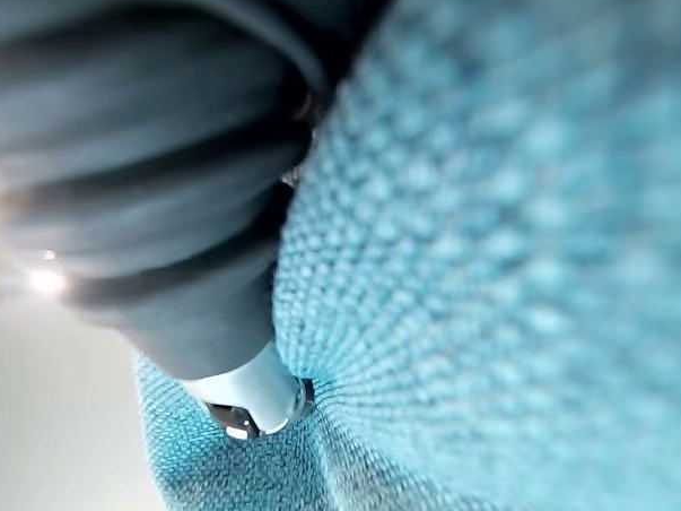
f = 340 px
what depth is the spot at pixel (191,338) at
Round it. Don't use digits. -> seven centimetres
camera to the spot at pixel (241,355) distance pls
Round it. Don't use digits. -> eight centimetres
Find the depth of the spot at pixel (425,378). Round it. Don't use digits. -> seven centimetres
Camera distance of the spot at pixel (367,483)? Round it. Don't use digits. -> nine centimetres
Determine whether the spot at pixel (210,484) is positioned at a distance of less than 5 centimetres from the camera. -> nope
what is distance of the spot at pixel (597,232) to the camera
Round it. Don't use digits. -> five centimetres
Camera-to-spot at pixel (254,374) range? Round it. Don't use digits. -> nine centimetres
